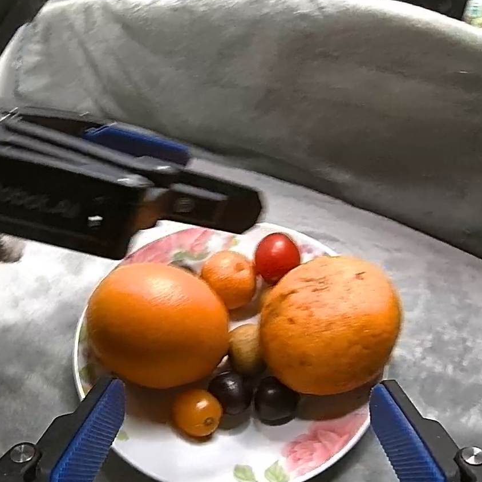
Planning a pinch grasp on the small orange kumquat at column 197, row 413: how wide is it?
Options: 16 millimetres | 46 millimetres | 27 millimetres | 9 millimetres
27 millimetres
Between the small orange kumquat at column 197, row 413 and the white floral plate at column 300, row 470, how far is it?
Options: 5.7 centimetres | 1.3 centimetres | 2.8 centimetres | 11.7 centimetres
5.7 centimetres
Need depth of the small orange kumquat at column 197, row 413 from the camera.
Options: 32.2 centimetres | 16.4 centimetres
16.4 centimetres
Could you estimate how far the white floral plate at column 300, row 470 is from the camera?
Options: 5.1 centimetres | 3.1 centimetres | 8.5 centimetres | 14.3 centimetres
14.3 centimetres
